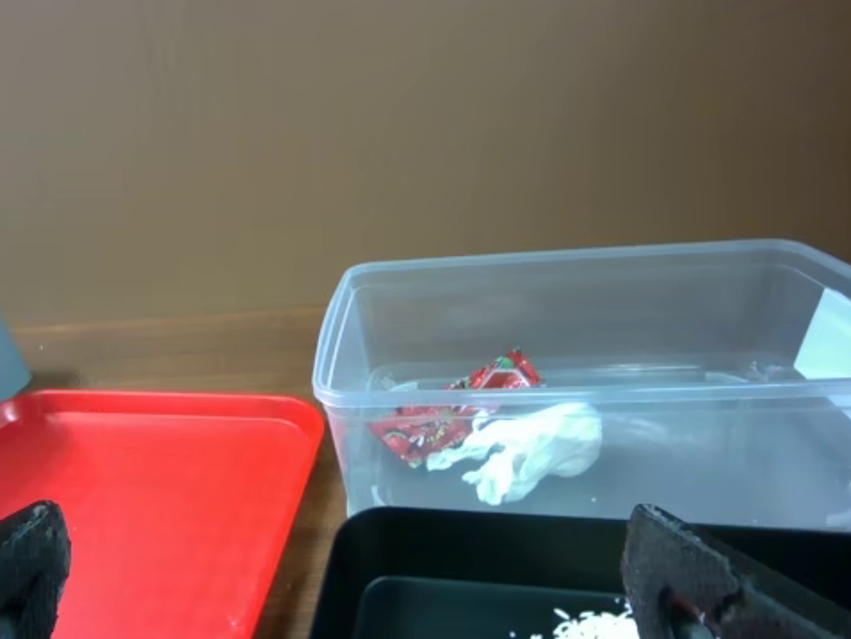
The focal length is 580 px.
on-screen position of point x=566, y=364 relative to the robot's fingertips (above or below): above
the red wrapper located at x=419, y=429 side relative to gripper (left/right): right
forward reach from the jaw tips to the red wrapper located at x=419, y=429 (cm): 16
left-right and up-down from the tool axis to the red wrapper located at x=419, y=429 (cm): right 4, down 10
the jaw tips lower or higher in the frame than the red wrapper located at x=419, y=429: lower
